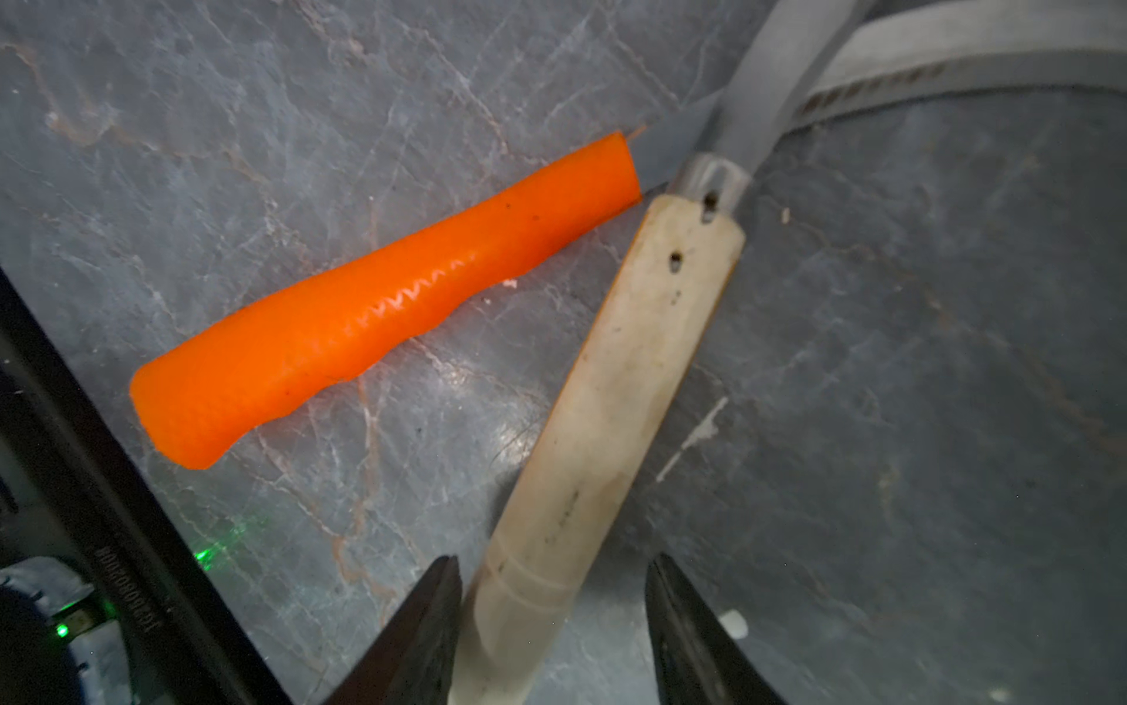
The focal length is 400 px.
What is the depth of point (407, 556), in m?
0.119
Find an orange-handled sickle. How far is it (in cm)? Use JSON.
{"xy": [295, 343], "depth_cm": 10.0}
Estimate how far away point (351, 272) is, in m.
0.099
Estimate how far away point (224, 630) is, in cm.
14.1
